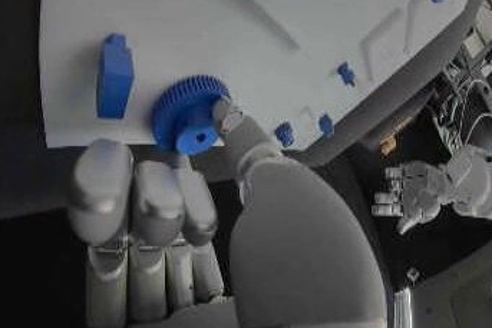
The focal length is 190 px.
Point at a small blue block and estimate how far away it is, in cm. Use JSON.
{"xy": [115, 75], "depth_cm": 6.0}
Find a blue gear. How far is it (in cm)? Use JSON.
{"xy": [188, 113], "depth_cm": 12.0}
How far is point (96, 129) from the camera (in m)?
0.109
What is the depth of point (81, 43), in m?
0.063
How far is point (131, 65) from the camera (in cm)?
6.5
